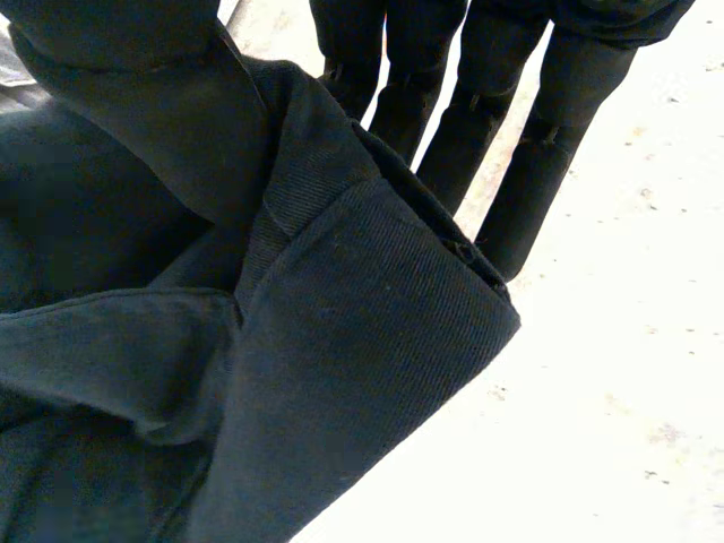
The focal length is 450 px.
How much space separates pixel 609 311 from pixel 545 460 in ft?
0.734

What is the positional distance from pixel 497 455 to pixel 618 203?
384mm

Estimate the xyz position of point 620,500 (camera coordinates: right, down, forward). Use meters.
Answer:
(0.342, 0.304, 0.576)

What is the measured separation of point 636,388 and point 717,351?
0.099 meters

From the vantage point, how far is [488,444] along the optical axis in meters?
0.643

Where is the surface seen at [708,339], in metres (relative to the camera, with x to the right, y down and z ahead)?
(0.417, 0.086, 0.525)

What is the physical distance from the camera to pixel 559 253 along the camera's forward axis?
601 millimetres

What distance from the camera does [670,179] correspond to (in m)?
0.540

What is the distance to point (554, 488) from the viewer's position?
60.8cm

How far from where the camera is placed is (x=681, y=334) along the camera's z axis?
538 mm

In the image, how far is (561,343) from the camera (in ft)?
1.971

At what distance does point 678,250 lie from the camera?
1.763 ft

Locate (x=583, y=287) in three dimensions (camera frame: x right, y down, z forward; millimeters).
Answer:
(299, 27, 589)

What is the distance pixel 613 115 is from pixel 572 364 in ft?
1.080

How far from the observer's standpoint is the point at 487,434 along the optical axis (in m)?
0.644

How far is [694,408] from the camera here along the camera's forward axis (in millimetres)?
534

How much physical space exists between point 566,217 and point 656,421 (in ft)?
0.919

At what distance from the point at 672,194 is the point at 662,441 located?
30.8cm
